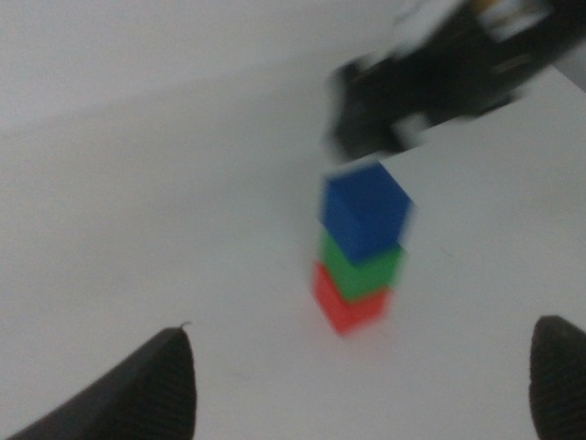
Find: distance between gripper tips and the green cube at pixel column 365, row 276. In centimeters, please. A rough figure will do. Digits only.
32
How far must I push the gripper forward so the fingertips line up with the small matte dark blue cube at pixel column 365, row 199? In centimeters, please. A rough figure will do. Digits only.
28
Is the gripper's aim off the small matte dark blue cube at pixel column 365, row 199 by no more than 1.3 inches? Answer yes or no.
No
